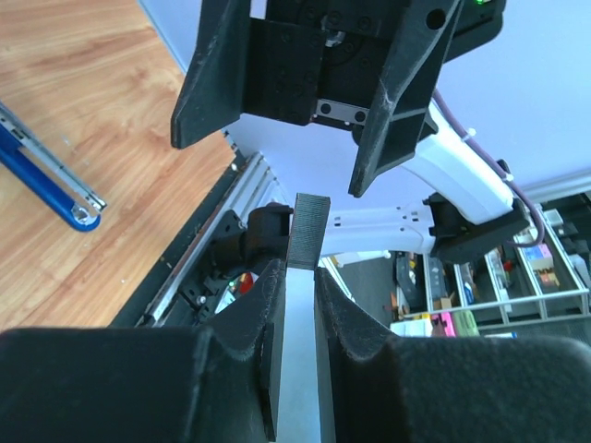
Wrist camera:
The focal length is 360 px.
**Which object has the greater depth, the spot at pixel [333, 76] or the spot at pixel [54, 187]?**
spot at pixel [54, 187]

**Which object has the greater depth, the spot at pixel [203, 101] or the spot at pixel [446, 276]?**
spot at pixel [446, 276]

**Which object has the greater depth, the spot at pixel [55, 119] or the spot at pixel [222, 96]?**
spot at pixel [55, 119]

